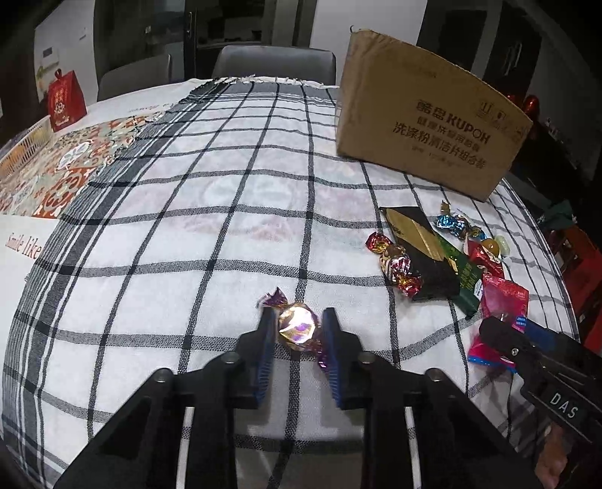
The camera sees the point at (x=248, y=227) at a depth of 0.17m.
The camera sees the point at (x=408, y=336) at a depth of 0.13m.
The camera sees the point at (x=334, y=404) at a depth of 0.10m.
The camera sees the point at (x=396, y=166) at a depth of 0.24m.
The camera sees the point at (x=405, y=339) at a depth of 0.13m.
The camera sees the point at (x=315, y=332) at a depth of 0.11m.
